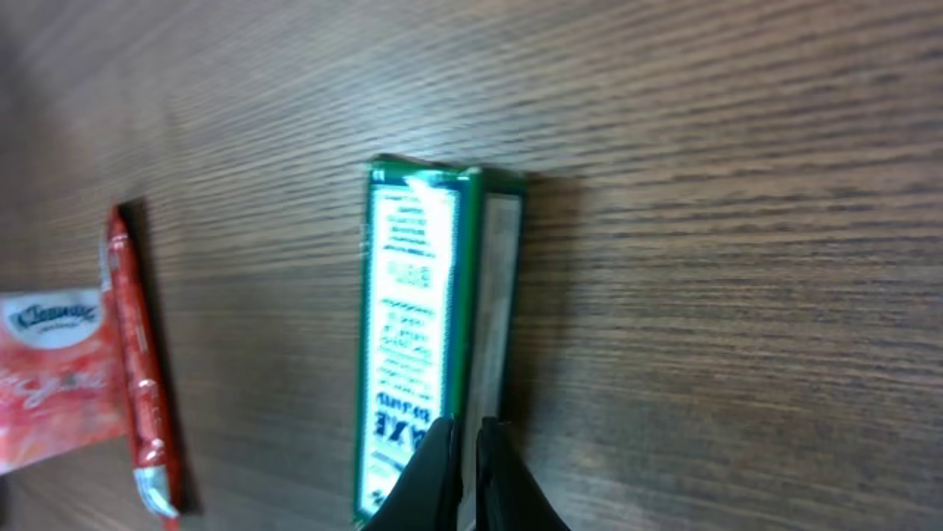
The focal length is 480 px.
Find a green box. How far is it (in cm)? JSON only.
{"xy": [444, 207], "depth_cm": 9.9}
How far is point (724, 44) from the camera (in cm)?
9.4
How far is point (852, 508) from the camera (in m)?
0.089
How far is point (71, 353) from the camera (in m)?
0.211
